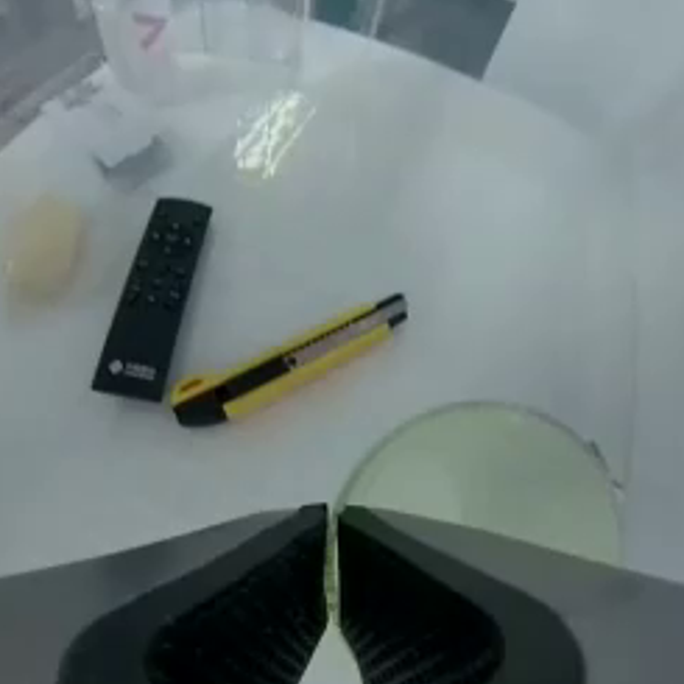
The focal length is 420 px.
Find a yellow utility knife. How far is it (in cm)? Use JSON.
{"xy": [286, 358], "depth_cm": 25.5}
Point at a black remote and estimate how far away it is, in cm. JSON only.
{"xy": [152, 297], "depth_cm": 26.1}
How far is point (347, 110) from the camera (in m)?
0.397
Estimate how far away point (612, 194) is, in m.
0.401
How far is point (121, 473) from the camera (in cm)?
22.5
